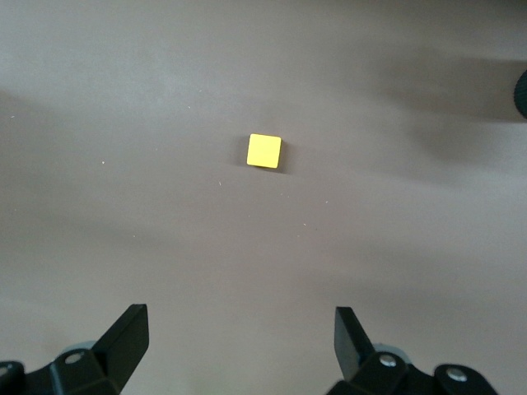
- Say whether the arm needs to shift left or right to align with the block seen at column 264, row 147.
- I'm going with right.
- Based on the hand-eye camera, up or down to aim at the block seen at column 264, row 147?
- It has to go up to point at the block seen at column 264, row 147.
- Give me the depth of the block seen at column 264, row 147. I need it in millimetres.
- Depth: 510 millimeters.
